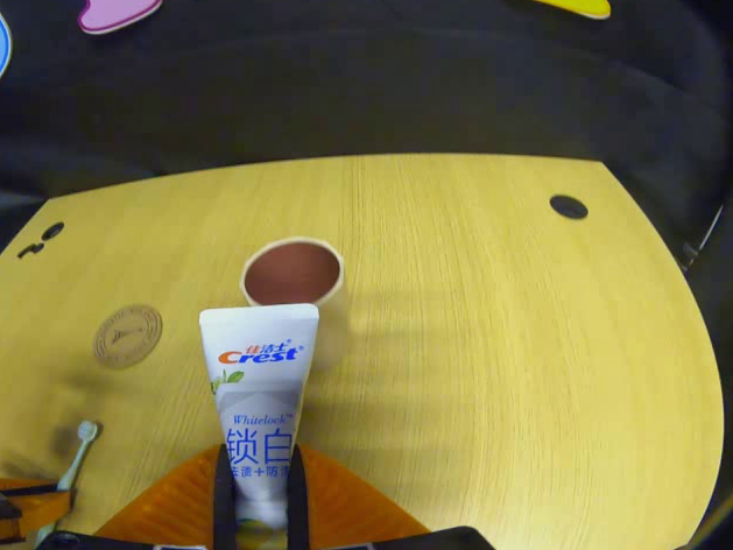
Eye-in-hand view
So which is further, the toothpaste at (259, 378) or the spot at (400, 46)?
the spot at (400, 46)
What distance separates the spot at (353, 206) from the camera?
roughly 47.9cm
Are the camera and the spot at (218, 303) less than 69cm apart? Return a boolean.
true
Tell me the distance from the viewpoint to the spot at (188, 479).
roughly 9.5cm
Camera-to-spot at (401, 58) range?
roughly 40.0cm
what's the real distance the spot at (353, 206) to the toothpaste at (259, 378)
roughly 38.0cm
